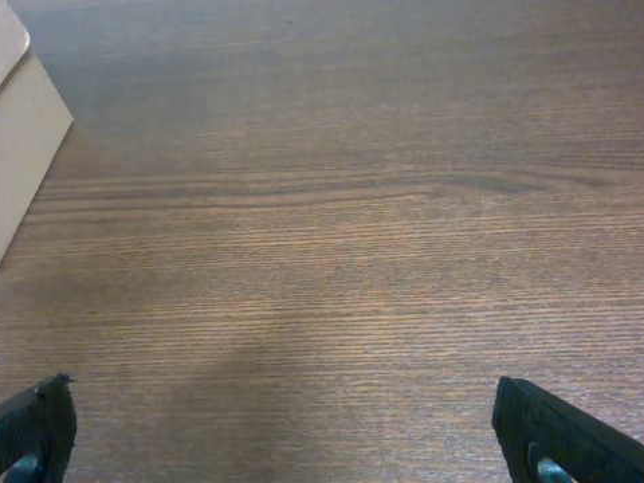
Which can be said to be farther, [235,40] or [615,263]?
[235,40]

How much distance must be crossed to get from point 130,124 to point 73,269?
4.80 inches

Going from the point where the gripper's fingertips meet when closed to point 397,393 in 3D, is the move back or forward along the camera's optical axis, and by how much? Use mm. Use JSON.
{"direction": "forward", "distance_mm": 101}

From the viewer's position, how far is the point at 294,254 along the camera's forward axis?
0.781 feet

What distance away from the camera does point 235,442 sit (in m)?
0.184

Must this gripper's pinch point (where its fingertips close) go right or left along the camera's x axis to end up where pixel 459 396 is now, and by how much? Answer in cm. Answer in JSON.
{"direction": "right", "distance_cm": 6.7}

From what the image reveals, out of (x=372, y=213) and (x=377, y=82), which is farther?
(x=377, y=82)

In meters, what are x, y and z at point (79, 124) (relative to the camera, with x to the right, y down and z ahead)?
(-0.178, -0.086, 0.305)

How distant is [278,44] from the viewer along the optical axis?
35.6 cm

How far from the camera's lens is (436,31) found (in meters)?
0.361

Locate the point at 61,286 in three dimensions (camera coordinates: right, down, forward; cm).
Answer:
(-14.3, 2.5, 22.7)

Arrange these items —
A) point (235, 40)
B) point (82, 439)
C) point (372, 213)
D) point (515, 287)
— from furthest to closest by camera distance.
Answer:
point (235, 40)
point (372, 213)
point (515, 287)
point (82, 439)

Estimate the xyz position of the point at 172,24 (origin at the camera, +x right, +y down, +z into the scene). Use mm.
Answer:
(-135, -195, 380)

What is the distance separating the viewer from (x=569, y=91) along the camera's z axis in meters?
0.312

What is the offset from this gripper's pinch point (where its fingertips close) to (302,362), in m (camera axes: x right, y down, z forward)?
(-0.002, 0.022, 0.109)

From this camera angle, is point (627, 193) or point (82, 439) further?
point (627, 193)

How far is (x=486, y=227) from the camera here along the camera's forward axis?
0.810 feet

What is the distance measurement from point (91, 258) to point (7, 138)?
0.084 m

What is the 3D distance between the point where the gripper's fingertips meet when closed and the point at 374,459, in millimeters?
106

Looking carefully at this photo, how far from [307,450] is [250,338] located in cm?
5.7

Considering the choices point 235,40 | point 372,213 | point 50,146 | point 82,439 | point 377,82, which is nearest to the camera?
point 82,439

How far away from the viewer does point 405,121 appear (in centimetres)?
29.9

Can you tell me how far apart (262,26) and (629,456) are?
0.389 m

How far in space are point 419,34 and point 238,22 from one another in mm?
157

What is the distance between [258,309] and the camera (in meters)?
0.220

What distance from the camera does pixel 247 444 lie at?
183 millimetres
